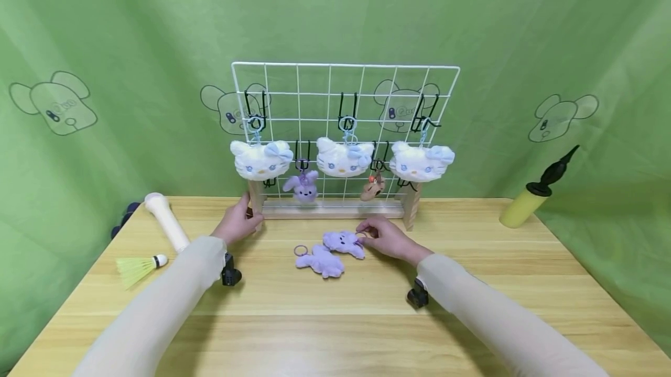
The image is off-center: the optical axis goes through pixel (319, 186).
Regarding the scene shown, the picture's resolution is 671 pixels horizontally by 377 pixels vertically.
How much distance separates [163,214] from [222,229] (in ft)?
0.65

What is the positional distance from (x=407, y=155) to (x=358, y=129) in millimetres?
124

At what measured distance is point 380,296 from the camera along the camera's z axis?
18.50 inches

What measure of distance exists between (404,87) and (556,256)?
0.52m

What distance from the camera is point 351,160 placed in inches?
18.15

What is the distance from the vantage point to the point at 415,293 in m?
0.43

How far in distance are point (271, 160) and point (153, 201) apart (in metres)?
0.34

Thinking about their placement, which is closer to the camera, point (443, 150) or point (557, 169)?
point (443, 150)

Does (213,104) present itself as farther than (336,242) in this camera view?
No

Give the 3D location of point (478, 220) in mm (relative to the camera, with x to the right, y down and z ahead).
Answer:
(396, 93, 631)

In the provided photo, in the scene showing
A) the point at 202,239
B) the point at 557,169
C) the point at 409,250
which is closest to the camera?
the point at 202,239

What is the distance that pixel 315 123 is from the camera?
0.51 metres

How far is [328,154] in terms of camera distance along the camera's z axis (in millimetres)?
464

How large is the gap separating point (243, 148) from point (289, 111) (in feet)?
0.42

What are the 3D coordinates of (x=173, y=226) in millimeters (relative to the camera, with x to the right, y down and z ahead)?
(-318, 95, 552)

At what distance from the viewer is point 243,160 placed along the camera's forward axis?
0.45 meters

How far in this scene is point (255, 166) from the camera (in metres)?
0.46

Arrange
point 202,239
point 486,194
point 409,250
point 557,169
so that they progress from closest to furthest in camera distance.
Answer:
point 202,239 < point 409,250 < point 557,169 < point 486,194

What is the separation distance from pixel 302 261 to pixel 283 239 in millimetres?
80

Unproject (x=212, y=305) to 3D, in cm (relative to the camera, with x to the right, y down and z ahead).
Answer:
(-19.0, 23.3, 44.9)

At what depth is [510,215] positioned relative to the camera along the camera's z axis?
598mm

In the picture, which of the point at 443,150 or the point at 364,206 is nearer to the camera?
the point at 443,150

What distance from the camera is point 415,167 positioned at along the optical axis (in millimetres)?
463
